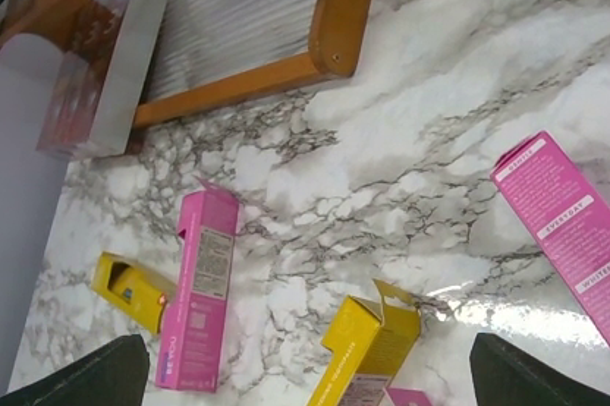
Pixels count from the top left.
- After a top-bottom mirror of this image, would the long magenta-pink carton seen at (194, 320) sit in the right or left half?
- left
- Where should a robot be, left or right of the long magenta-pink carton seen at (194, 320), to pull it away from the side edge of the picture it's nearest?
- right
